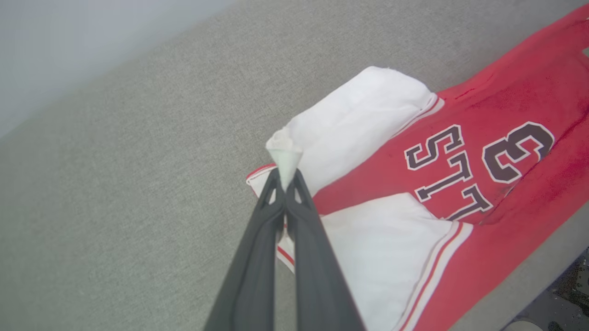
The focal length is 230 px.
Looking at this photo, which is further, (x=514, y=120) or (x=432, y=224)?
(x=514, y=120)

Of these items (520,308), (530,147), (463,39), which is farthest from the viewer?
(463,39)

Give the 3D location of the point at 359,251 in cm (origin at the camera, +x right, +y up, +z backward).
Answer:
(5.8, -8.5, -20.2)

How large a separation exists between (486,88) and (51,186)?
51.6 centimetres

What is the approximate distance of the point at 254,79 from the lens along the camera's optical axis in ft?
0.908

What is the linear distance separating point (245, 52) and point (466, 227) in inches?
12.42

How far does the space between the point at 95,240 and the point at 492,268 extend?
15.24 inches

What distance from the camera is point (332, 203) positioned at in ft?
0.730

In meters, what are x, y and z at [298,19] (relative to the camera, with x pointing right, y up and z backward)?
(0.005, 0.194, -0.310)

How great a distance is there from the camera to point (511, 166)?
22.3 cm

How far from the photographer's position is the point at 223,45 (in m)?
0.305

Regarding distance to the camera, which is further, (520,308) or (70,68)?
(70,68)

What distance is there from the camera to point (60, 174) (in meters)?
0.259

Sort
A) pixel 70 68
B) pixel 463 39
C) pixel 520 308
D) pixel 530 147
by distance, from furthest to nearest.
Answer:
1. pixel 70 68
2. pixel 463 39
3. pixel 530 147
4. pixel 520 308

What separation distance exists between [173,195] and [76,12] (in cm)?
40.6

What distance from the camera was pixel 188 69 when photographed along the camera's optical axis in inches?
11.66

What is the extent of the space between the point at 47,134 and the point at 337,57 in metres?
0.399

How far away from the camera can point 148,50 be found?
310 mm

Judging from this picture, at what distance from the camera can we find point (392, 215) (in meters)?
0.207

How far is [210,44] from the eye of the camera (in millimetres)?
310

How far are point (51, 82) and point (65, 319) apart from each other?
466 mm

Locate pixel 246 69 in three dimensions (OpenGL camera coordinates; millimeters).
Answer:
(-61, 113, -284)

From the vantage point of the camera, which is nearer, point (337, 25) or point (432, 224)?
point (432, 224)
